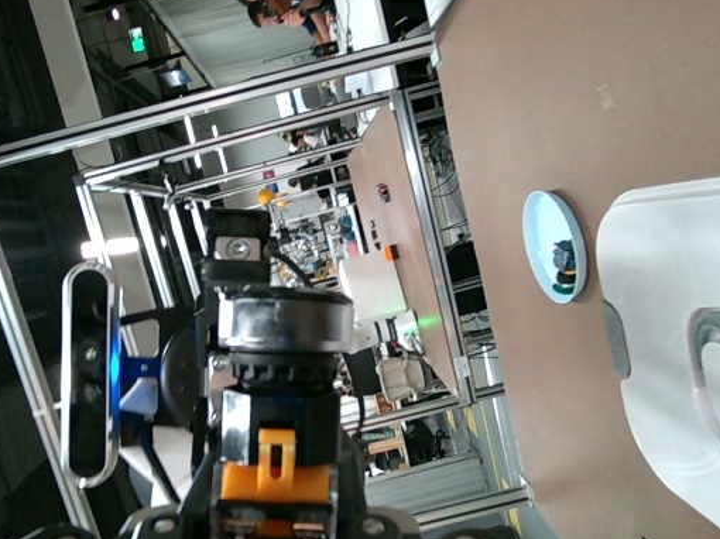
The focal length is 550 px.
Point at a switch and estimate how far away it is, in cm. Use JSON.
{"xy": [276, 471], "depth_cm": 12.5}
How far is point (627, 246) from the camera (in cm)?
39.0
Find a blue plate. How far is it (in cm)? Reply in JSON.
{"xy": [555, 249], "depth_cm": 84.7}
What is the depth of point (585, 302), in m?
0.823
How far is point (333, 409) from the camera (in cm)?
13.3
